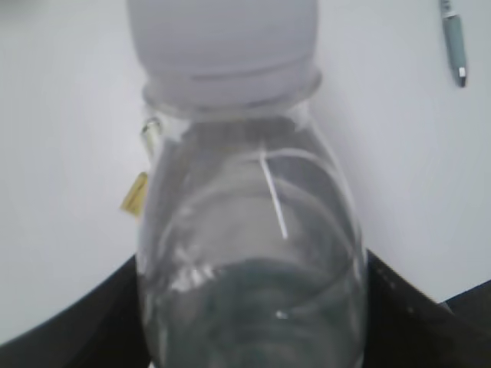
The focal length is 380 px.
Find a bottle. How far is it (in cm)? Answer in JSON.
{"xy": [227, 99], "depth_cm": 29.7}
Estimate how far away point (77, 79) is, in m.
0.277
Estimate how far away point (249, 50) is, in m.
0.286
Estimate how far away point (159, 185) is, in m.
0.290
